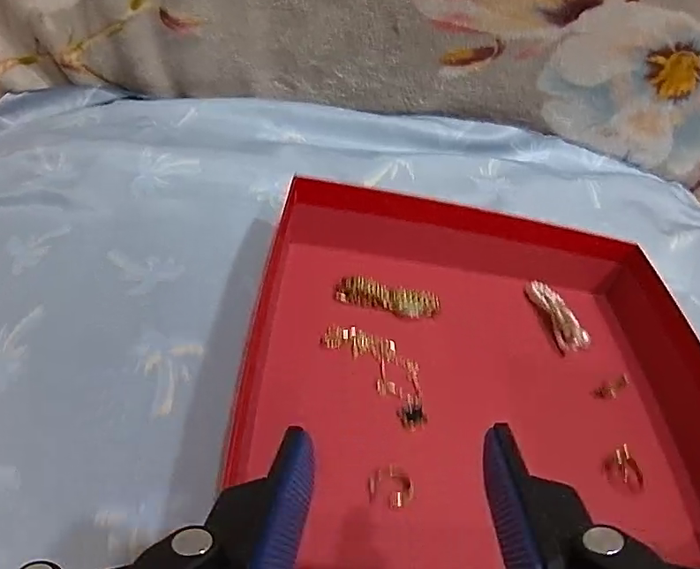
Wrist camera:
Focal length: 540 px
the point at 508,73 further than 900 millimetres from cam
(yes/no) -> no
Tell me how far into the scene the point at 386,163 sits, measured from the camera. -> roughly 413 millimetres
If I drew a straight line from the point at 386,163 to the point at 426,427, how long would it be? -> roughly 229 millimetres
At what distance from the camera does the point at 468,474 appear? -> roughly 232 millimetres
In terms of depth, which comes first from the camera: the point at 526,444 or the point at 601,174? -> the point at 526,444
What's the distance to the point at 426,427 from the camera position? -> roughly 251 millimetres
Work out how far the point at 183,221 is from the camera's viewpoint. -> roughly 344 millimetres
